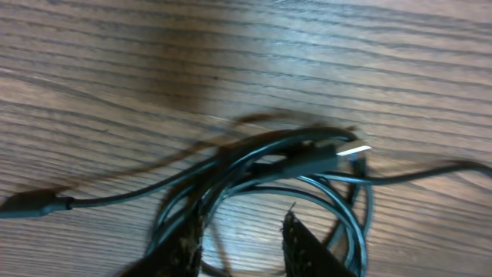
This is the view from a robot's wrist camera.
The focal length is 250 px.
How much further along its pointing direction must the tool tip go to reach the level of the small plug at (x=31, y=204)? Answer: Along the gripper's pointing direction, the small plug at (x=31, y=204) lies ahead of the fingertips by 2.7cm.
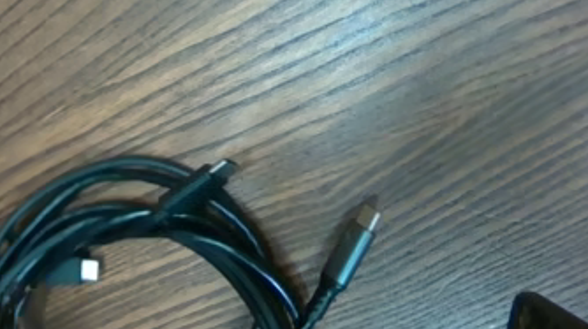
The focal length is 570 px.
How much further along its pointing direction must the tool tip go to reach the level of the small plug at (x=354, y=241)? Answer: Along the gripper's pointing direction, the small plug at (x=354, y=241) lies ahead of the fingertips by 9.5cm.
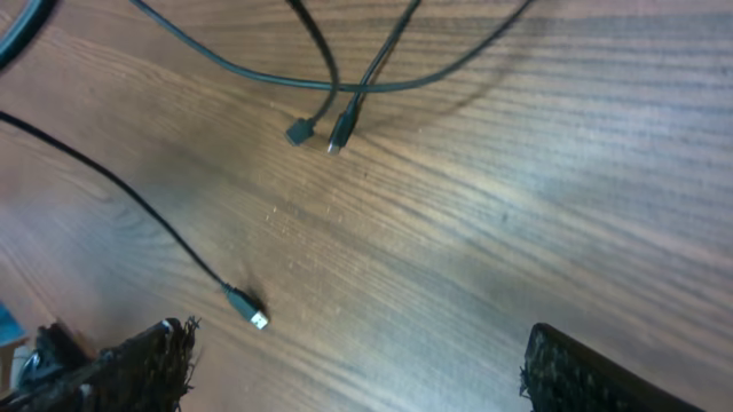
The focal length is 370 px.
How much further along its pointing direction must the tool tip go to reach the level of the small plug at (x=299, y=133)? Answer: Along the gripper's pointing direction, the small plug at (x=299, y=133) lies ahead of the fingertips by 22.4cm.
